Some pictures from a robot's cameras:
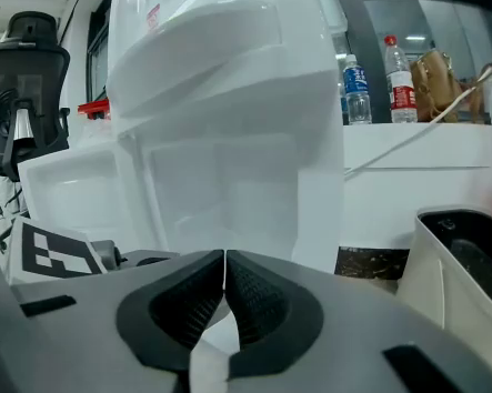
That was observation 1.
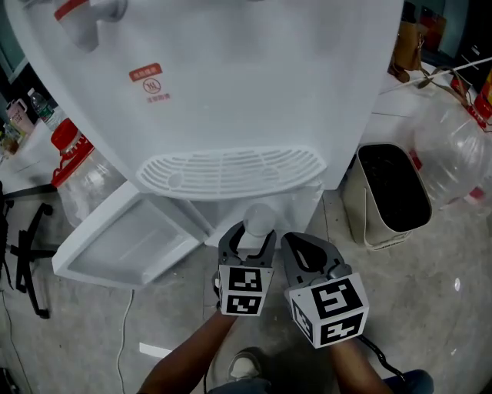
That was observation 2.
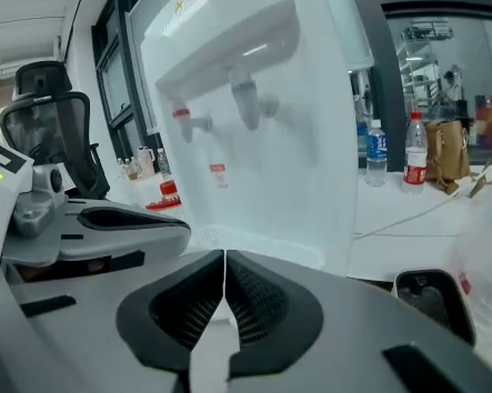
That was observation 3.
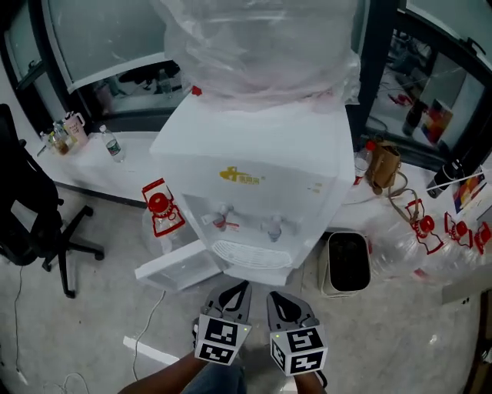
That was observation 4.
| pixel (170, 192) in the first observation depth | 28 cm |
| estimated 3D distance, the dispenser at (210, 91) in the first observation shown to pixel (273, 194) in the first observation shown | 25 cm |
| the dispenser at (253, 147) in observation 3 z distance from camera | 22 cm |
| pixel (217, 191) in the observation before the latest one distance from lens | 29 cm |
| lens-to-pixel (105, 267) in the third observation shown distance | 8 cm |
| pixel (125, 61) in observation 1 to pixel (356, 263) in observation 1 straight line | 55 cm |
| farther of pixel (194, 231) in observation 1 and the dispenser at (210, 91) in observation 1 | Pixel (194, 231) in observation 1 |
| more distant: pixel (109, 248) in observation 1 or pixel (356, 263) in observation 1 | Pixel (356, 263) in observation 1 |
